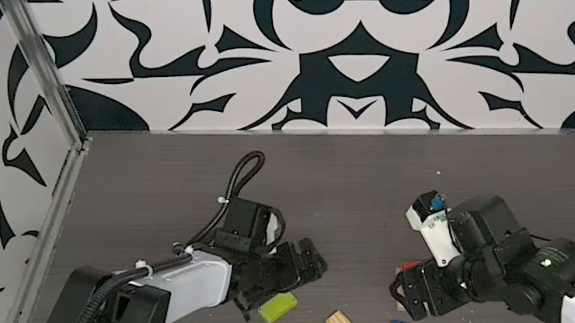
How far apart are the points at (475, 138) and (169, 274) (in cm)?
84.4
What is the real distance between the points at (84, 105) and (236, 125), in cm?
31.4
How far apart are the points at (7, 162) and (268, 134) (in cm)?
49.6
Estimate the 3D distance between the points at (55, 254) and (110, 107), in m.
0.321
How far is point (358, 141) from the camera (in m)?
1.254
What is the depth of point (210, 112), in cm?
124.5
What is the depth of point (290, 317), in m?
0.964
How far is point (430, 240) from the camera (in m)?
0.743
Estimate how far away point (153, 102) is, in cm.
122.2
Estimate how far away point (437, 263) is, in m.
0.730
